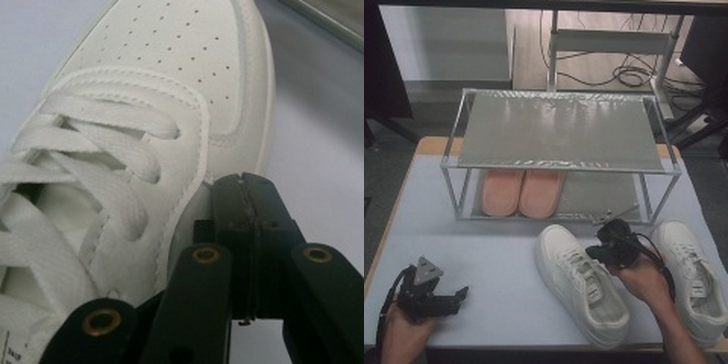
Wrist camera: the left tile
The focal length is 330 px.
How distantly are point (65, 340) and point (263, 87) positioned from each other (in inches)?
5.07

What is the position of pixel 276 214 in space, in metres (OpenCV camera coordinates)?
(0.025, 0.008, 0.084)

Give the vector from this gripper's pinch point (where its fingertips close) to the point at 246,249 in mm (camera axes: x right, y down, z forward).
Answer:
(-4, 10, -33)

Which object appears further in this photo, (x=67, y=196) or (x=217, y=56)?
(x=217, y=56)

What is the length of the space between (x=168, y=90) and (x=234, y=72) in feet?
0.101

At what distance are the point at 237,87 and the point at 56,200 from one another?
0.283ft

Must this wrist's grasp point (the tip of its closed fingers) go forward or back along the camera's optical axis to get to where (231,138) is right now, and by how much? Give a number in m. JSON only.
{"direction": "forward", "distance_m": 0.024}

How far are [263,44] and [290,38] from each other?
38 millimetres

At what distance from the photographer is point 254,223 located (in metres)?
0.081

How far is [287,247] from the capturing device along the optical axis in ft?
0.253

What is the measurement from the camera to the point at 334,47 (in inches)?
6.72

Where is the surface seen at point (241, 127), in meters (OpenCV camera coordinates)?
(0.026, -0.023, 0.139)

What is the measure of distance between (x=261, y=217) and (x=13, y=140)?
0.538ft

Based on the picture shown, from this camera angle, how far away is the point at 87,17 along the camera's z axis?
20.9 centimetres

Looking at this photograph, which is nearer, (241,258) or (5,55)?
(241,258)

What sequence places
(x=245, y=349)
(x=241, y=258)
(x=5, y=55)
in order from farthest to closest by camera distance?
(x=5, y=55)
(x=245, y=349)
(x=241, y=258)

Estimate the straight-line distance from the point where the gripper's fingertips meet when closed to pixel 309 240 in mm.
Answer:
58

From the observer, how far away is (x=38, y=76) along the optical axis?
204 mm

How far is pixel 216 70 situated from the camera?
14.5 cm

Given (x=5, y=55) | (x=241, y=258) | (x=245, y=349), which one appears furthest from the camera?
(x=5, y=55)

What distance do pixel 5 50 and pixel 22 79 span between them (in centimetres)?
2.6

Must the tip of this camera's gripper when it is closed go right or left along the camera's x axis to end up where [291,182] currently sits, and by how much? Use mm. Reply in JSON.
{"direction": "right", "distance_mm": 34}

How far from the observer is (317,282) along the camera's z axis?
6.1 centimetres

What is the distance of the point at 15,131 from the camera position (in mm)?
196

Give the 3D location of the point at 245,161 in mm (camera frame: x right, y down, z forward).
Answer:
(27, -9, 138)

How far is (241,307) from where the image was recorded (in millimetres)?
77

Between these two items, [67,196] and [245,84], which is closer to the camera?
[67,196]
